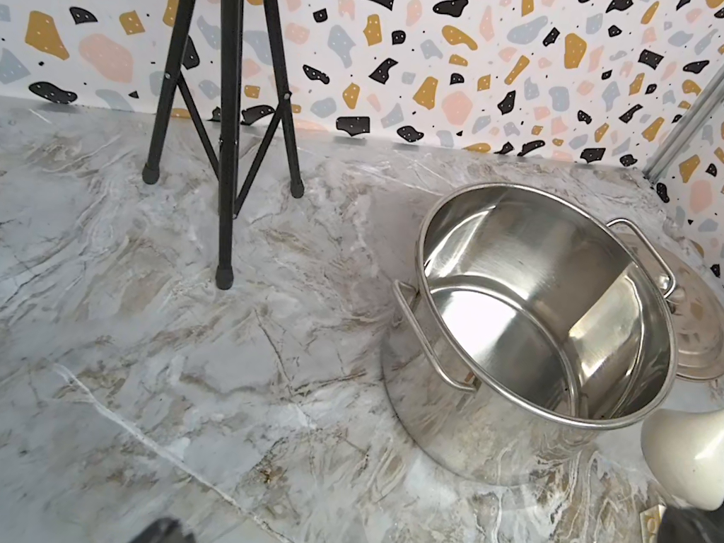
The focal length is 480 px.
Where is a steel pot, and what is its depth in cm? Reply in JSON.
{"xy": [532, 338], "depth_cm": 62.0}
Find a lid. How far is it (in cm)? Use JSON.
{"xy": [701, 327], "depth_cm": 74.0}
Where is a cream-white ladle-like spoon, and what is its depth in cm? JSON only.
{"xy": [683, 438], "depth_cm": 43.4}
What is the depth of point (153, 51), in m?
0.610
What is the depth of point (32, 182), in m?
0.524
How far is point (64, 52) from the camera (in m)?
0.581
